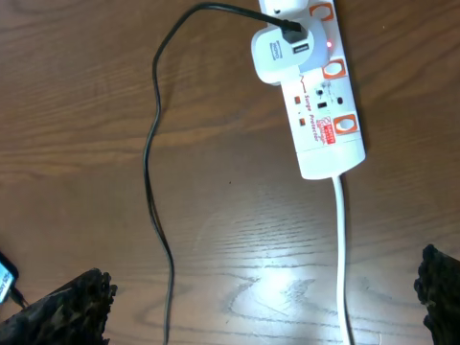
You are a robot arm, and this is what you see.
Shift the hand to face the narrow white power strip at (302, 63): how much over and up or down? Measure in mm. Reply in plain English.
Depth aside, aligning with the narrow white power strip at (302, 63) needs a move of 43 millimetres right and 44 millimetres up.
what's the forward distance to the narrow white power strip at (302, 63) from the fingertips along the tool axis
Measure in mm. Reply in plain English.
In the gripper's forward direction, the gap from the tips to the narrow white power strip at (302, 63) measures 215 millimetres.
